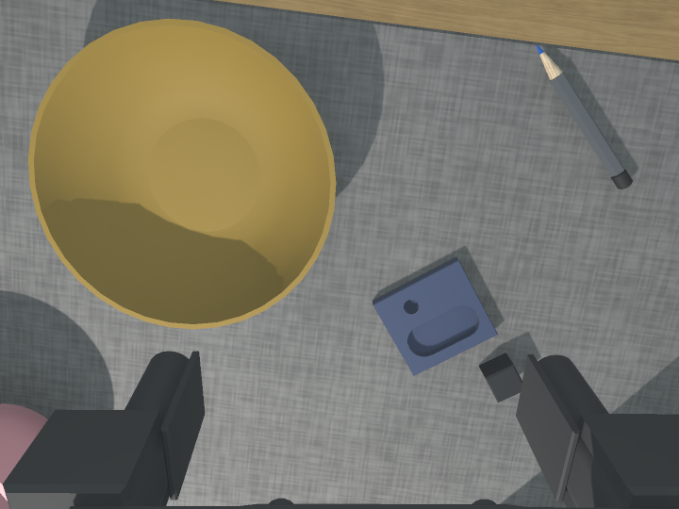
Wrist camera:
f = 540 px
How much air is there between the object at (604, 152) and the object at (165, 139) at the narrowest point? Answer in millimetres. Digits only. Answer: 135
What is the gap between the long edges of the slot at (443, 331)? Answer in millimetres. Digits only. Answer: 22
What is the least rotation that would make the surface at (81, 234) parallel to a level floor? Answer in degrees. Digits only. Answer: 60
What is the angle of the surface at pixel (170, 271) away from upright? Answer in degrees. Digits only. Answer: 45
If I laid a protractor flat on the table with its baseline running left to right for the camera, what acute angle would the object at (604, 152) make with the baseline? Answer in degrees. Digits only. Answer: 53
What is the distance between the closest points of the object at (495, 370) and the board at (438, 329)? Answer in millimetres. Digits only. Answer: 17
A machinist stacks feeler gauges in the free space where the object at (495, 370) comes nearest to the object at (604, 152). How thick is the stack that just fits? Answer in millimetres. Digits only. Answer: 124
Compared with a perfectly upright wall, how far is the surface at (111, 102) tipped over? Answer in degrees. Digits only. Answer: 40
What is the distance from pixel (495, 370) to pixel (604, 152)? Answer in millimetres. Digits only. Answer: 149
